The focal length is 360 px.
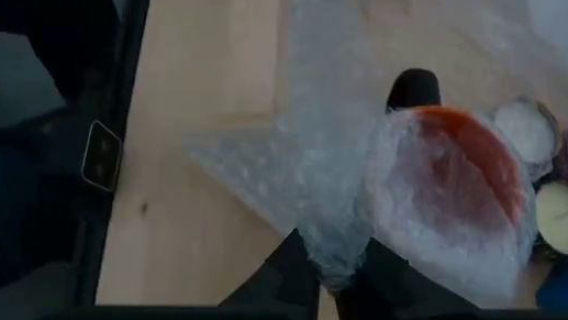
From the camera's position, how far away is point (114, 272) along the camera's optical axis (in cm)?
26.1

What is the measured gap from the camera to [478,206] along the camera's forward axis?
0.624ft

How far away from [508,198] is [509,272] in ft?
0.136

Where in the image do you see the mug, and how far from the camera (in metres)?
[453,187], 0.196 metres

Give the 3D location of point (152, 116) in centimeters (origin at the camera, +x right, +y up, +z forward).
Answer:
(-11.1, 3.7, 30.3)

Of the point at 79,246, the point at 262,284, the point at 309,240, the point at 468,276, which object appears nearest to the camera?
the point at 262,284

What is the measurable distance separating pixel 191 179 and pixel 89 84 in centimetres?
12.4

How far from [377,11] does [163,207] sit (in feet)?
0.897

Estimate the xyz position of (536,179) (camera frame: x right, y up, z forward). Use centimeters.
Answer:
(20.0, -1.6, 27.6)

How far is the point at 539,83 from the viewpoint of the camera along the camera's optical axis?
33.9 centimetres

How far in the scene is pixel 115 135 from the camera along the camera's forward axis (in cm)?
27.4

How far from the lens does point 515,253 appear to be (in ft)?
0.561

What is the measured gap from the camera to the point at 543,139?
28.7 centimetres

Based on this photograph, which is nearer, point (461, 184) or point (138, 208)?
point (461, 184)

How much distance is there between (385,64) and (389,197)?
19.3 centimetres

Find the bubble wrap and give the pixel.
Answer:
(333, 181)

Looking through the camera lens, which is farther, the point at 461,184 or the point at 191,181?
the point at 191,181

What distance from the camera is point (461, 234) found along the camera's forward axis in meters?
0.177

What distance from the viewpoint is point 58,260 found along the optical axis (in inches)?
10.22
